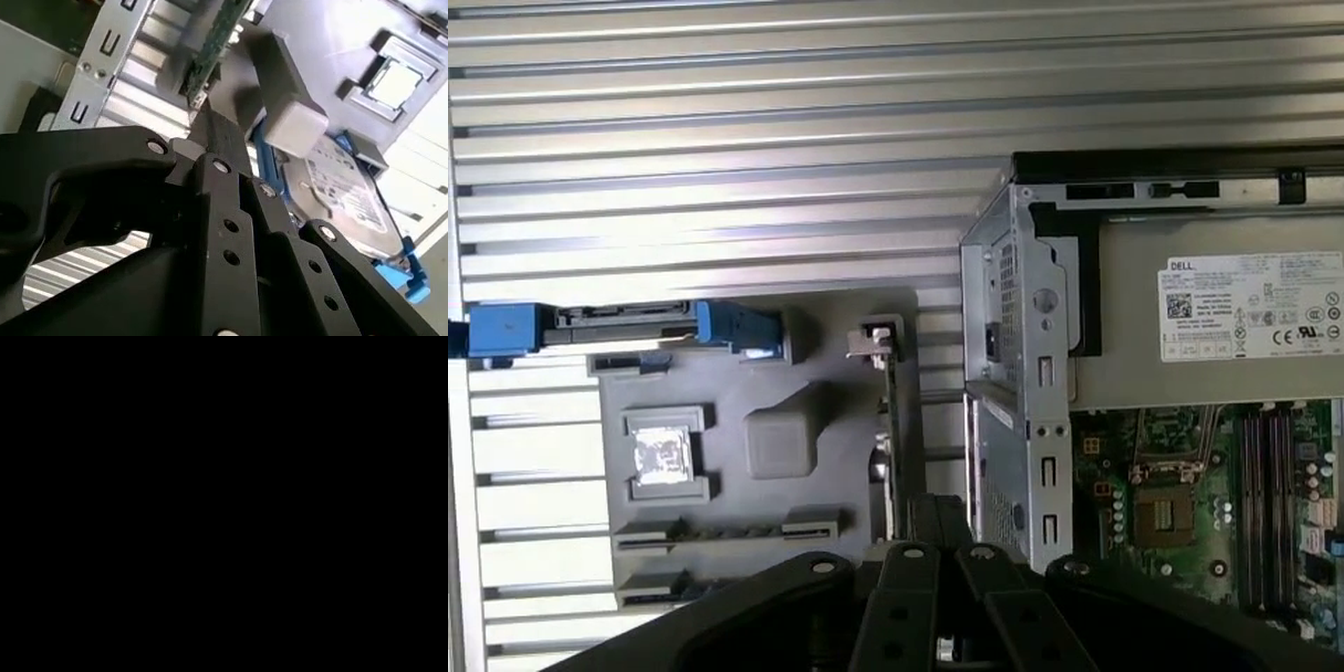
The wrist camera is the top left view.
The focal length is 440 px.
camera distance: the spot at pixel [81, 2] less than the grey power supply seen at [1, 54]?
No.
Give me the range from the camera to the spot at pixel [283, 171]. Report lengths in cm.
About 30.1 cm.
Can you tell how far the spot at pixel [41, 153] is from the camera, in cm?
About 8.7 cm.
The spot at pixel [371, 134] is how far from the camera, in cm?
About 39.9 cm.
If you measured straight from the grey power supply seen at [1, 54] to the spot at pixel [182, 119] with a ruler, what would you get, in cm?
About 20.9 cm.
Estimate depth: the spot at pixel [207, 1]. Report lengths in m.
About 0.333 m.
